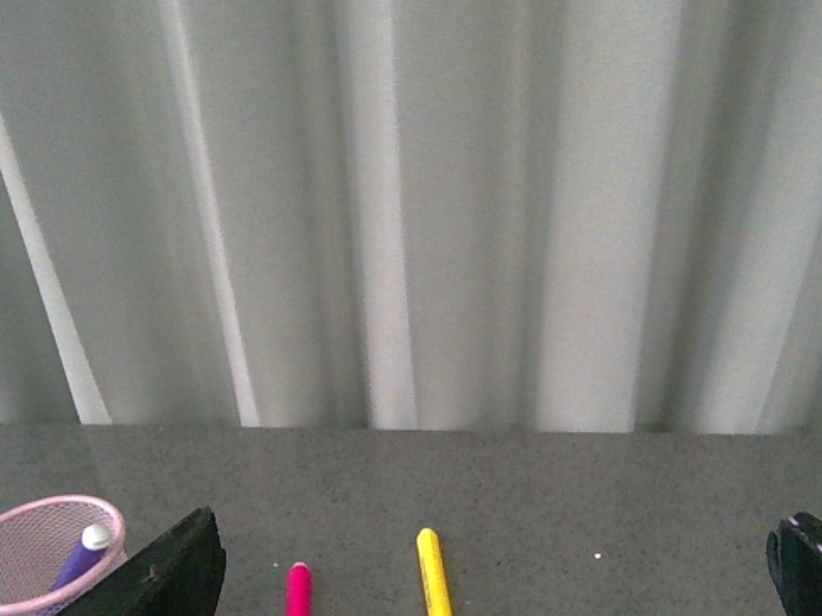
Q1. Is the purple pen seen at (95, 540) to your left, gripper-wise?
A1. Yes

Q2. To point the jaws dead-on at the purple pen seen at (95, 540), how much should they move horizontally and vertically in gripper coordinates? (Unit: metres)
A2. left: 0.191, down: 0.187

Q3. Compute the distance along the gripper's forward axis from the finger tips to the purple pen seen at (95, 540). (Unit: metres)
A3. 0.194

